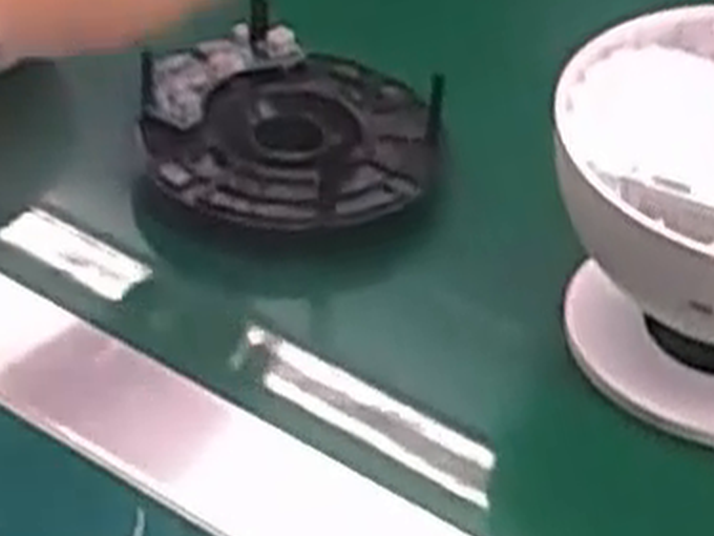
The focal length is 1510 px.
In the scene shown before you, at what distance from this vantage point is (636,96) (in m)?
0.438

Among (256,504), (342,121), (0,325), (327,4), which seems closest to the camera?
(256,504)

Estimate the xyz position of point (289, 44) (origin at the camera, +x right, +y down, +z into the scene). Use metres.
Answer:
(-0.023, -0.076, 0.524)

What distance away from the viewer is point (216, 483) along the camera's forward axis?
41.3 centimetres

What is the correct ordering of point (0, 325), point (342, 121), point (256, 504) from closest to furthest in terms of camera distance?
1. point (256, 504)
2. point (0, 325)
3. point (342, 121)

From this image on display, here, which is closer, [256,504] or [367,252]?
[256,504]

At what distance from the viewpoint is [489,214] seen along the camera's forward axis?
1.535 ft

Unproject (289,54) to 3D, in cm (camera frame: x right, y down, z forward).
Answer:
(-2.3, -7.4, 52.6)

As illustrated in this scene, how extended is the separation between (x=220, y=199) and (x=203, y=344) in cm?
4.6

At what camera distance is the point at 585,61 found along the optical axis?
0.440m

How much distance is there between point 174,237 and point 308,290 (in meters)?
0.047

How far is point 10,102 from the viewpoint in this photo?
50.1 cm

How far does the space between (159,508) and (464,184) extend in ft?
0.510

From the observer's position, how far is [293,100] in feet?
1.687

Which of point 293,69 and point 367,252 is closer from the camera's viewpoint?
point 367,252

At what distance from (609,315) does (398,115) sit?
11.0 cm

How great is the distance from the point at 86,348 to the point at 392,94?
0.152m

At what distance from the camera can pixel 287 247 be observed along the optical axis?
0.470m

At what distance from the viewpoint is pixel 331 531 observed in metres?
0.396

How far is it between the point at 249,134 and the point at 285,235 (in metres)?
0.044

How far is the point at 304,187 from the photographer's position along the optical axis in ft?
1.579

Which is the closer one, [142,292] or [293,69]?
[142,292]

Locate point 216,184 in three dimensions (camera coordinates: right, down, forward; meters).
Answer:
(-0.044, -0.026, 0.477)
